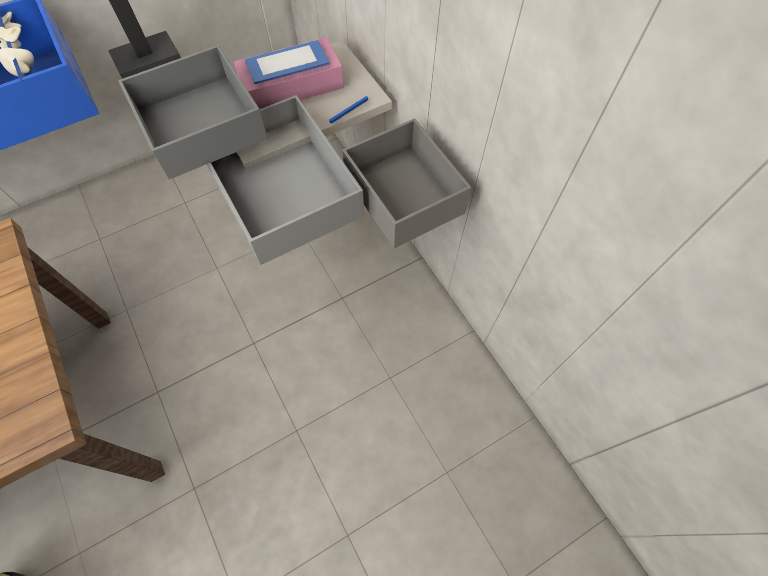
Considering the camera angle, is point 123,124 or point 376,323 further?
point 123,124

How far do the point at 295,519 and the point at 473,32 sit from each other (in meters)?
1.779

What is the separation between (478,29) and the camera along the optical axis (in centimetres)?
127.3

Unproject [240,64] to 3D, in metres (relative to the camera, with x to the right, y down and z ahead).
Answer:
(-0.521, -0.811, 1.807)

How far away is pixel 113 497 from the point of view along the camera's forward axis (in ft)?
6.436

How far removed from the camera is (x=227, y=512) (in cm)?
193.8

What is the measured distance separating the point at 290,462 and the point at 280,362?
1.413 ft

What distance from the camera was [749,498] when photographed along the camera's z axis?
3.861 feet

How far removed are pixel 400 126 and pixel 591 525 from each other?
5.431 ft

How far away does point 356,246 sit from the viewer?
97.97 inches

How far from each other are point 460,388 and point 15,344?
1.606 m

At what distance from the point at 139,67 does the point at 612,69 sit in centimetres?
176.2

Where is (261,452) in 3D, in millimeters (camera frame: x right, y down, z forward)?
(-502, 674, 2040)

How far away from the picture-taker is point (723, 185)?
0.873 m

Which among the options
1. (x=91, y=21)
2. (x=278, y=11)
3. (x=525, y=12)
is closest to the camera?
(x=525, y=12)

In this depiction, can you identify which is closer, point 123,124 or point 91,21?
point 91,21

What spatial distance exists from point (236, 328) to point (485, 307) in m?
1.125

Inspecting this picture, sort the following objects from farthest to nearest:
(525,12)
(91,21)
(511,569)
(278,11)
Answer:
(278,11)
(91,21)
(511,569)
(525,12)

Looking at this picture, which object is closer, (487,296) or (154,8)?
(487,296)

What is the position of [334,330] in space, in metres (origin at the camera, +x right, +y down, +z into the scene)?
(-0.227, 0.195, 2.284)

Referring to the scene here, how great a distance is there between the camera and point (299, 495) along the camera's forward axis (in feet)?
6.452

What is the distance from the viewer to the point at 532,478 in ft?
6.551

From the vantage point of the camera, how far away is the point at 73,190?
264.2 centimetres
